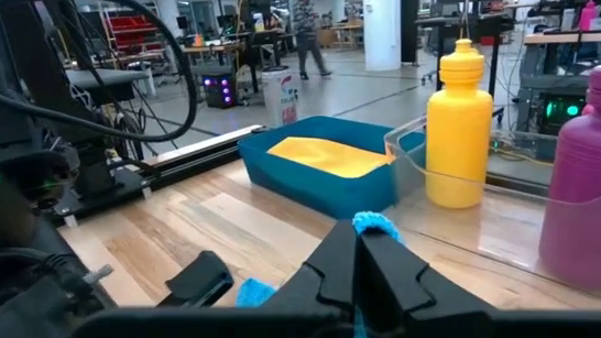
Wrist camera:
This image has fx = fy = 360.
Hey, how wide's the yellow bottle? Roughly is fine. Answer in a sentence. To fit around the yellow bottle, the fingers should spread 3in.
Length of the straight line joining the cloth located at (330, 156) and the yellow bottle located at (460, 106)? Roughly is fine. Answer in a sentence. Measured in 3D, the distance from the cloth located at (330, 156) to the yellow bottle located at (460, 106) is 9in.
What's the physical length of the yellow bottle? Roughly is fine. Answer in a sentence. Based on the photo, the length of the yellow bottle is estimated at 7in.
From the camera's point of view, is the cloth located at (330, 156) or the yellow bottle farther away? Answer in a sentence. Out of the yellow bottle and the cloth located at (330, 156), the one further from the camera is the cloth.
